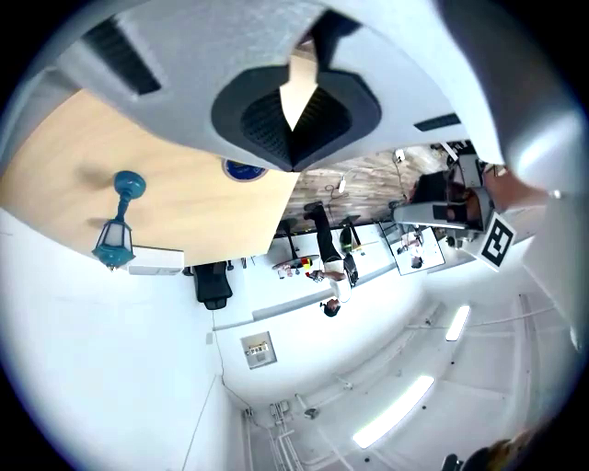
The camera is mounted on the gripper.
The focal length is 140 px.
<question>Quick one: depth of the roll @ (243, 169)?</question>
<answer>0.27 metres, roughly.</answer>
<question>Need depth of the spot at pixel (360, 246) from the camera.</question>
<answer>Depth: 2.76 metres.</answer>
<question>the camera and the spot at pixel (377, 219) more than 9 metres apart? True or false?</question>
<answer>false</answer>
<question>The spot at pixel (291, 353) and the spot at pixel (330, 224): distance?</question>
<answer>Around 2.69 metres.</answer>
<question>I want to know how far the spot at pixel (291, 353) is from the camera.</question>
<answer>The depth is 1.97 metres.</answer>
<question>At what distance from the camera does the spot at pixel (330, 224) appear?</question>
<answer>3.04 metres, roughly.</answer>
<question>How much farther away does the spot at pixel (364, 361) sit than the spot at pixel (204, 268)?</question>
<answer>0.30 metres farther.</answer>
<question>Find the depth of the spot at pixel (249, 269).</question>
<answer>Roughly 2.37 metres from the viewpoint.</answer>
